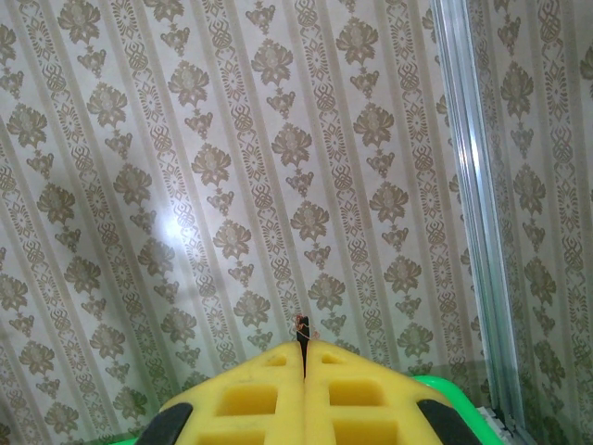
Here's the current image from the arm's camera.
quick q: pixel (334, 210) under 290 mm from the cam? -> No
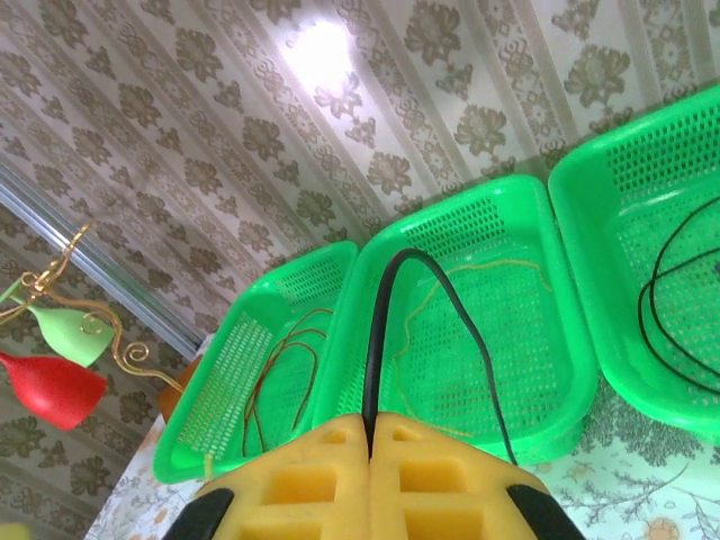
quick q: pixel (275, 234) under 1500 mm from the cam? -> Yes
